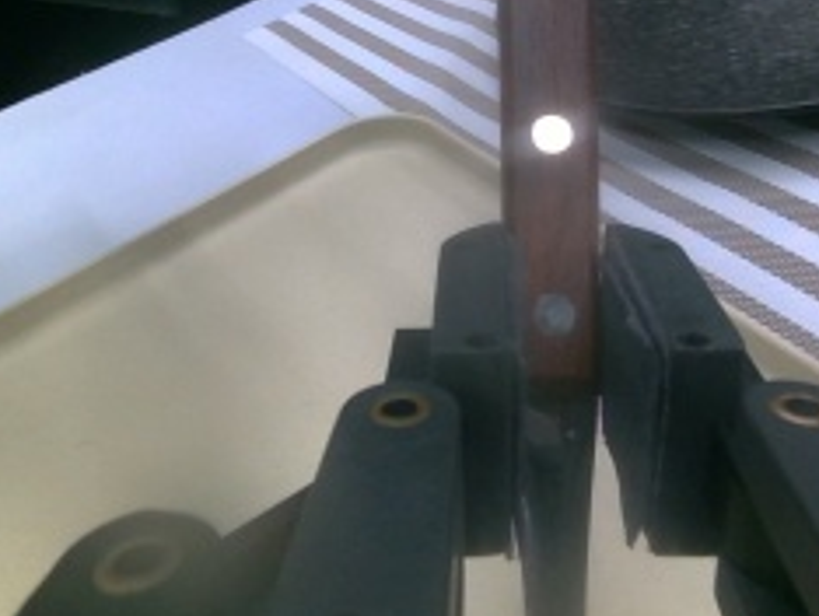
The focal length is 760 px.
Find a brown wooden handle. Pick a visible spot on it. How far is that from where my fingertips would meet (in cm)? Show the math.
Where the fingertips would meet: at (545, 288), depth ≈ 11.2 cm
Brown wooden handle: at (551, 180), depth ≈ 9.3 cm
Ahead = object depth - fingertip depth = 9.3 - 11.2 = -1.9 cm
Right of the fingertips ≈ -0.1 cm
Down from the fingertips ≈ -1.4 cm
Straight-line distance = √(ahead² + right² + down²) = √((-1.9)² + (-0.1)² + (-1.4)²) = 2.4 cm
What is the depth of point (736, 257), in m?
0.23
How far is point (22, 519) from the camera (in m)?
0.21
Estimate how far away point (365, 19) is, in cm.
41.7
